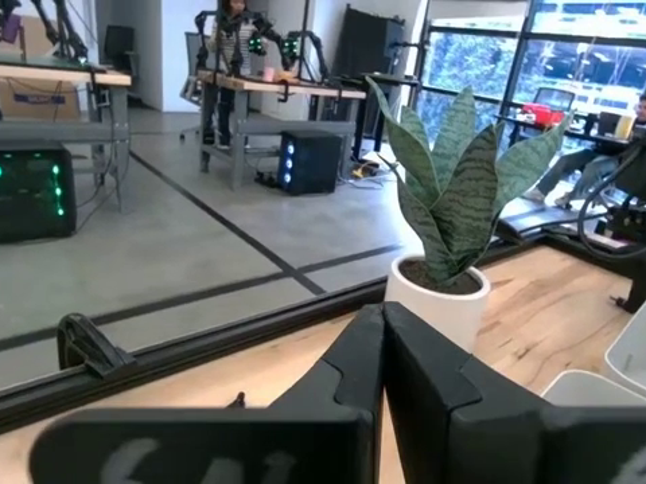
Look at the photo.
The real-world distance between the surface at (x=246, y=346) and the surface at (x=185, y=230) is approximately 2.32 meters.
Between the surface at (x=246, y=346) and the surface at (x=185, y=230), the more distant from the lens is the surface at (x=185, y=230).
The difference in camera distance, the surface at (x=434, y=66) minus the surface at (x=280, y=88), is 1.90 meters.
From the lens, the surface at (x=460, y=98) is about 0.40 meters away.
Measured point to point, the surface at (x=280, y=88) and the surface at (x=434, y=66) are 2.64 meters apart.
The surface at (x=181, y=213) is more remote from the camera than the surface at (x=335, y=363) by 2.75 meters.
